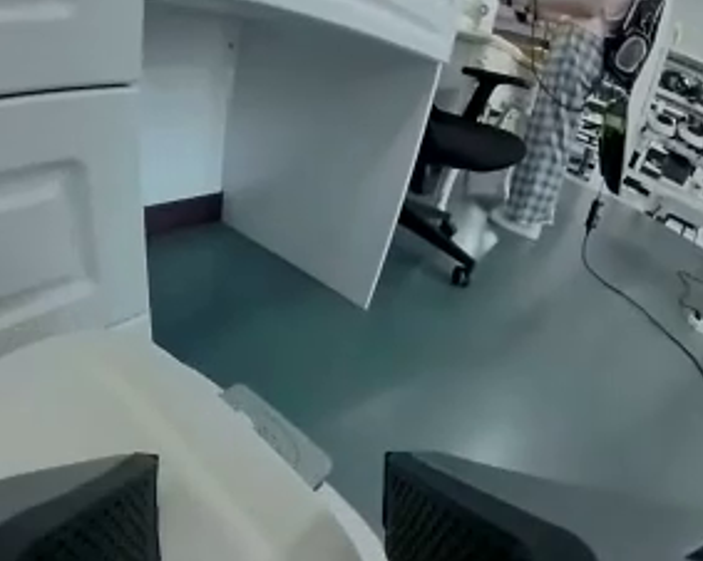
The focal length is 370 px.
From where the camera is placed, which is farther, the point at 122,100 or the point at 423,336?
the point at 423,336

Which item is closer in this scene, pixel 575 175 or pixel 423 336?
pixel 423 336

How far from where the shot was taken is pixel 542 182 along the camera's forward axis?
70.68 inches

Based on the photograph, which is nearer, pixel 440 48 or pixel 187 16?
pixel 440 48

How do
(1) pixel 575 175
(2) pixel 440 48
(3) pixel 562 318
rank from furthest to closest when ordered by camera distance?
(1) pixel 575 175, (3) pixel 562 318, (2) pixel 440 48

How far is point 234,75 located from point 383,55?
50.7cm

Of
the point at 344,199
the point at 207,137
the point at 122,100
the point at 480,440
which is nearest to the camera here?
the point at 122,100

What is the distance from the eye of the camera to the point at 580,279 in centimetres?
162.7

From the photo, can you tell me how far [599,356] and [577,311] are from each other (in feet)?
0.810

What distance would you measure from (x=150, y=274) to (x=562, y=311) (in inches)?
55.17

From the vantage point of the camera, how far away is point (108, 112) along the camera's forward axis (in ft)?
0.756

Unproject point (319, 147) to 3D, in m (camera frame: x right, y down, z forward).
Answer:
(-0.077, -0.345, 0.937)

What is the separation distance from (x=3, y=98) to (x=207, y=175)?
3.422 ft

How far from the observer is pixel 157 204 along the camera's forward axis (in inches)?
41.69

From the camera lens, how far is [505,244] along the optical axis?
5.690 feet

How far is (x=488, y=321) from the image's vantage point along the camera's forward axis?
1161 millimetres

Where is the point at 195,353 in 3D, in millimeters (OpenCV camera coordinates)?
(-339, 166, 769)

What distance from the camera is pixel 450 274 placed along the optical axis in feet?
4.449

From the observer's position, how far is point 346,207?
95.6cm

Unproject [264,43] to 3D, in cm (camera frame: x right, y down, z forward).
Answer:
(-22.0, -65.9, 90.6)

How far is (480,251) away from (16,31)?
64.15 inches

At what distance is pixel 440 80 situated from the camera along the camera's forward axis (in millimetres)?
1424

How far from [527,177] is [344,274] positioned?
1.303 metres
